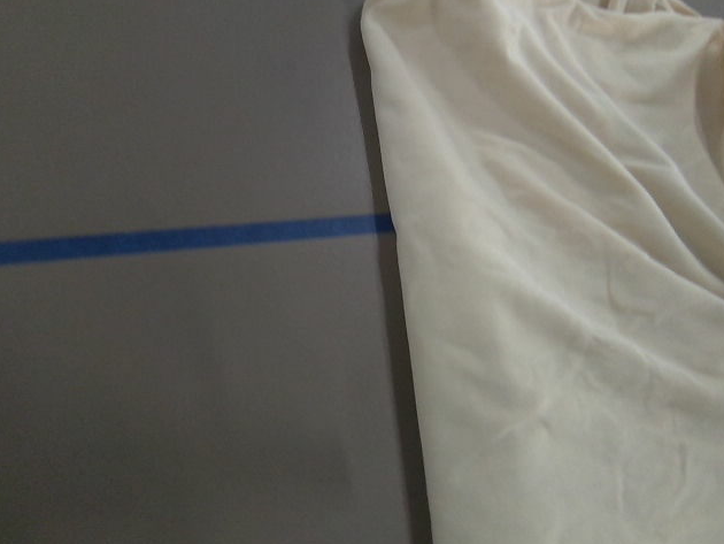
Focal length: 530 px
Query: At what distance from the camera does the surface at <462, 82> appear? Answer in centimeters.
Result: It's roughly 28.3 centimeters from the lens.
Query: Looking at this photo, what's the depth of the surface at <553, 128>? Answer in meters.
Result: Depth: 0.282 meters.
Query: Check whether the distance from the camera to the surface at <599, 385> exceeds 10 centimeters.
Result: yep
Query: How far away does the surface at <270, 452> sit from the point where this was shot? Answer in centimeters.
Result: 20.9 centimeters.
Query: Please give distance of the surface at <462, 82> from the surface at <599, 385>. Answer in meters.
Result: Roughly 0.166 meters in a straight line.
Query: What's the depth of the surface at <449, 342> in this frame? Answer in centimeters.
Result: The camera is 23.2 centimeters from the surface at <449, 342>.
